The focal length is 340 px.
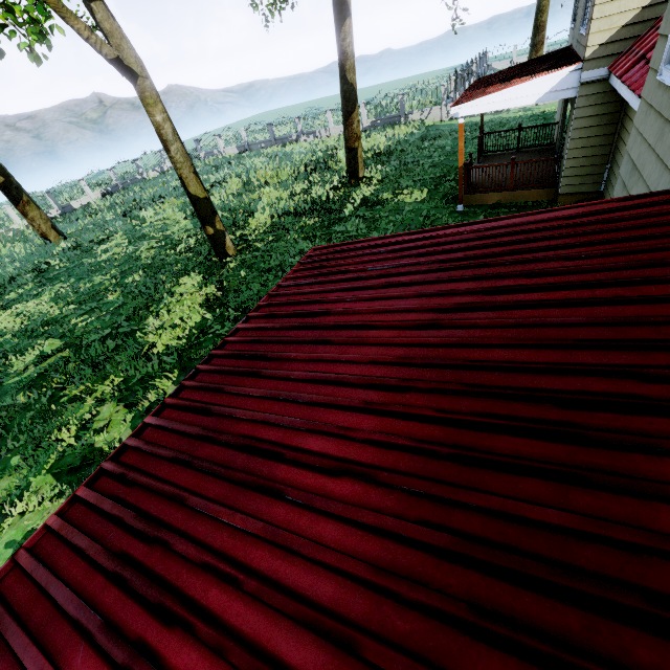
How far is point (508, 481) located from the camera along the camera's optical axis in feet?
4.10

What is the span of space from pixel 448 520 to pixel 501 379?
0.73 m

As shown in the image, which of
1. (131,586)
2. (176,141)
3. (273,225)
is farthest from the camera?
(273,225)

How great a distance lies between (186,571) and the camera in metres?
1.40

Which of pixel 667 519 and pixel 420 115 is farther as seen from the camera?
pixel 420 115

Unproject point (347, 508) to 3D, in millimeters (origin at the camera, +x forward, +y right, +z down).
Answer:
(1360, 49, 704)

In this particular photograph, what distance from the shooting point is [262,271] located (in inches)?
448

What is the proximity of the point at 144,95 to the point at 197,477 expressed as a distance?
1281cm

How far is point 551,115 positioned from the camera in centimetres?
1955

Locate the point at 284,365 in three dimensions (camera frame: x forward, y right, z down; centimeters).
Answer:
(234, -35, 22)

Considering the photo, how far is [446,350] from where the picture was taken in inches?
75.3

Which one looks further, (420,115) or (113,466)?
(420,115)

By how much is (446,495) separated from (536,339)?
96cm

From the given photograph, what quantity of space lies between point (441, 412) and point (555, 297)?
1.05 meters

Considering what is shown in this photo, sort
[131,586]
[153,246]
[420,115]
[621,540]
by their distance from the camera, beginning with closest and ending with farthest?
[621,540] → [131,586] → [153,246] → [420,115]

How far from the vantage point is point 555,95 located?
8.98 metres

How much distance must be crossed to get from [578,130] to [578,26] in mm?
4192

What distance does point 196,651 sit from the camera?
1160mm

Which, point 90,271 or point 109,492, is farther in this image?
point 90,271

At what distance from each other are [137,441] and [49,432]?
7.16 m

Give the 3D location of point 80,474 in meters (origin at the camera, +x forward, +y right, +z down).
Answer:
(6.29, -4.79, 2.63)

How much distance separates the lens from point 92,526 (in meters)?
1.78

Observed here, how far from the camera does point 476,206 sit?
11.8m
